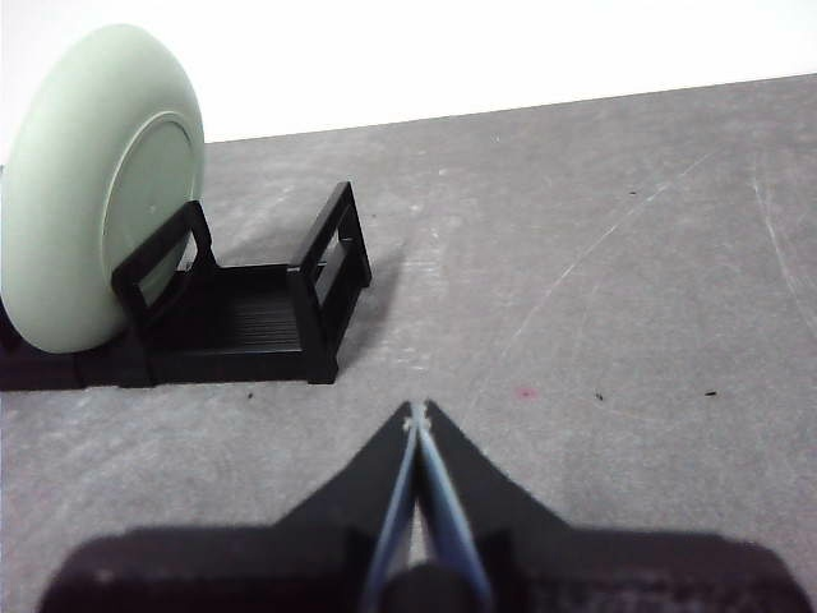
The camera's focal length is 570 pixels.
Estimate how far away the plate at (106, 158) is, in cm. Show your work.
Physical size ≈ 17.1 cm
Opposite edges: (14, 323), (170, 54)
Size in pixels = √((170 - 14)² + (323 - 54)²) = 311 px
Depth = focal length × physical size / size in pixels = 570 × 17.1 / 311 = 31.3 cm
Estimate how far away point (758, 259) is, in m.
0.379
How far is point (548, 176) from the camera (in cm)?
54.5
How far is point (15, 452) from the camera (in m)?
0.328
